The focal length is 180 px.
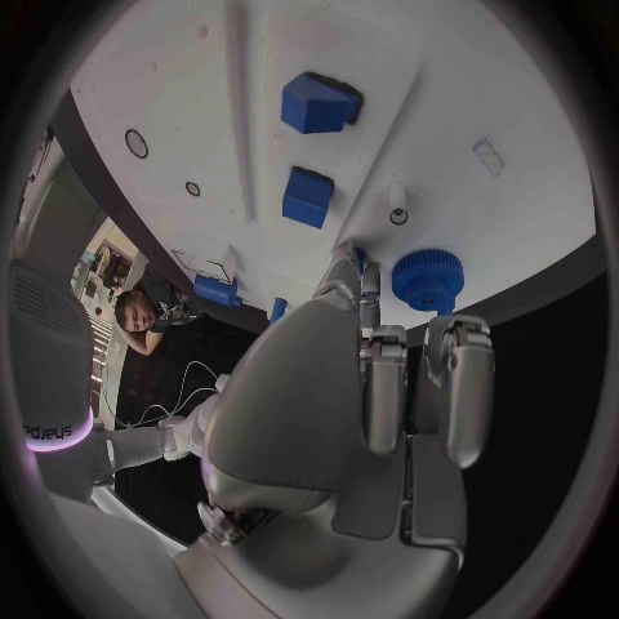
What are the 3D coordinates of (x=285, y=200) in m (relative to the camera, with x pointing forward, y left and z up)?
(0.072, 0.012, 0.040)

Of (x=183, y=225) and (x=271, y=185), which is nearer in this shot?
(x=271, y=185)

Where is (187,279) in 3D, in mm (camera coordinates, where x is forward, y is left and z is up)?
(299, 257, 51)

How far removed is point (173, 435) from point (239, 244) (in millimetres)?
491

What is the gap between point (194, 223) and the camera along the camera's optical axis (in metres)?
0.137

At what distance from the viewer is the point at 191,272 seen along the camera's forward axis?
0.817ft

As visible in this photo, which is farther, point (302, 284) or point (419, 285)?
point (302, 284)

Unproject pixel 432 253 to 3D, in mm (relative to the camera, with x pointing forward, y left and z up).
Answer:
(102, -85, 32)

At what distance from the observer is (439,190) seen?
0.068 metres

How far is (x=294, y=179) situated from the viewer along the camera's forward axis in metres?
0.073

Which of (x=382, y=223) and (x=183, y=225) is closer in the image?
(x=382, y=223)

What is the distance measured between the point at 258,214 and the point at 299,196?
59 millimetres

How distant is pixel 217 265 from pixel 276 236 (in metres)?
0.073

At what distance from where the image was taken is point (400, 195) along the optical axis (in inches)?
2.94

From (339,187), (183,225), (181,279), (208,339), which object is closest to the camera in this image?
(339,187)

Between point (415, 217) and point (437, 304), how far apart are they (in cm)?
6.8

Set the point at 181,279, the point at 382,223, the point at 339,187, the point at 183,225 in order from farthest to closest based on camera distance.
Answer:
1. the point at 181,279
2. the point at 183,225
3. the point at 382,223
4. the point at 339,187

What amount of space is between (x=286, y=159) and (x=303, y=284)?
12.7cm

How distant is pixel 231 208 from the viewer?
0.342ft

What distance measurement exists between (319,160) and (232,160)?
0.047 m

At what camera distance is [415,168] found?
65mm

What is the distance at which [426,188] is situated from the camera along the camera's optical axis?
0.071 meters

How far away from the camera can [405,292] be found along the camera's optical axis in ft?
0.441
